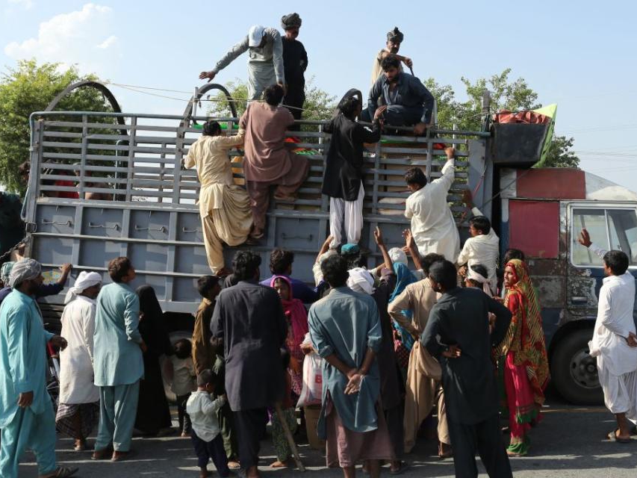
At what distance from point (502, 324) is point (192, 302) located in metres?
3.52

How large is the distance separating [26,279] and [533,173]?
4.91m

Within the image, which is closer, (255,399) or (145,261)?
(255,399)

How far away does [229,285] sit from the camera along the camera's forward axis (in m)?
5.70

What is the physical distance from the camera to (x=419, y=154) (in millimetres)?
7278

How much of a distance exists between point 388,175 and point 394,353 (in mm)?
2369

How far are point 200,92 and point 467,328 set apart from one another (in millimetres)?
4350

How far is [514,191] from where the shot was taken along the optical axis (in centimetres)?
749

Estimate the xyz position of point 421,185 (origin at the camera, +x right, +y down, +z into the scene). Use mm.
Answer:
(939, -487, 6836)

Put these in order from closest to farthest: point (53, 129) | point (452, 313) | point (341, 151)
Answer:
point (452, 313)
point (341, 151)
point (53, 129)

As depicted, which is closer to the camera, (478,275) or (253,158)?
(478,275)

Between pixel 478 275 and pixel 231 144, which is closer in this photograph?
pixel 478 275

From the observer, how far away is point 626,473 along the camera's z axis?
5.34 metres

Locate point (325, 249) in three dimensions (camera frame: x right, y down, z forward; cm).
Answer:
(6, 9, 706)

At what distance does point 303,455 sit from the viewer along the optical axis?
603 cm

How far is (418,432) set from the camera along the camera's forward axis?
636 cm

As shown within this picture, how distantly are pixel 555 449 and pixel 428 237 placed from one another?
83.1 inches

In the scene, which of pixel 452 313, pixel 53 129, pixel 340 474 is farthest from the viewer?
pixel 53 129

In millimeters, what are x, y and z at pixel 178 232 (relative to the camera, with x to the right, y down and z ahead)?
(-1383, -63, 7433)

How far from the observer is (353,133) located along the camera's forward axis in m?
6.99

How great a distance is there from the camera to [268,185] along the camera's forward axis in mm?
7195

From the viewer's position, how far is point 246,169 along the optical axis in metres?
7.18

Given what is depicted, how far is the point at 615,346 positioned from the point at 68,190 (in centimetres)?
537
